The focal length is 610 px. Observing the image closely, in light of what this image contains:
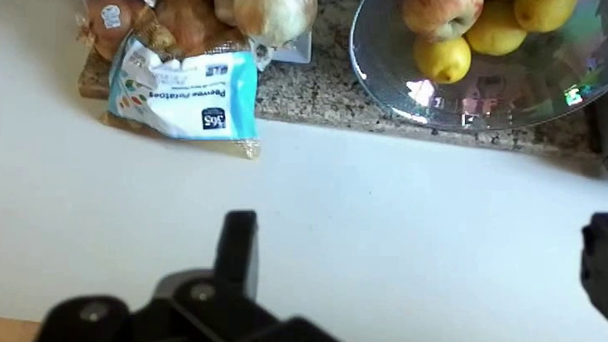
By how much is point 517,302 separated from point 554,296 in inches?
1.81

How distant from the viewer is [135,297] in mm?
639

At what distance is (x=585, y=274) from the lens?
161 millimetres

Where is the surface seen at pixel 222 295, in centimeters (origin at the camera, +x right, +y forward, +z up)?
(-1.5, 11.4, -2.3)

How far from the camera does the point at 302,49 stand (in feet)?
2.497

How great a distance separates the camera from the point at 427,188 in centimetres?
73.5

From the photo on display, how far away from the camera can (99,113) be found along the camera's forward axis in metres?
0.756

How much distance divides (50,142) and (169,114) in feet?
0.526

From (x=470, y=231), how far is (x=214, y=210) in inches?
11.79

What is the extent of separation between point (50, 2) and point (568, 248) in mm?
747

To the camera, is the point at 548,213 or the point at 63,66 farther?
the point at 63,66

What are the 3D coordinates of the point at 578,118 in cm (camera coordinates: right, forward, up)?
(35.4, 78.0, 6.8)

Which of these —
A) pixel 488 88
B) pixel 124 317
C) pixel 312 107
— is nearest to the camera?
pixel 124 317

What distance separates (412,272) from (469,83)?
0.225 meters

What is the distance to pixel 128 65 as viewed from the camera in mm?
673

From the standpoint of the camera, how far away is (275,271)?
2.184ft

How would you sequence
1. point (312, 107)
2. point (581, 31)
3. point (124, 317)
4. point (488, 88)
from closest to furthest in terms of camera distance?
point (124, 317), point (581, 31), point (488, 88), point (312, 107)

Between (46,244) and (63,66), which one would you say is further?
(63,66)

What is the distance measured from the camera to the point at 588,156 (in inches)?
30.18

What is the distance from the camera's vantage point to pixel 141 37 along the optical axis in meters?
0.676

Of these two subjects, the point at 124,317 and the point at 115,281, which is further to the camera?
the point at 115,281

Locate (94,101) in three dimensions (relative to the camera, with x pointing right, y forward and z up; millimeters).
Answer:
(-262, 764, 87)

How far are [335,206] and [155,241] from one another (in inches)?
8.20
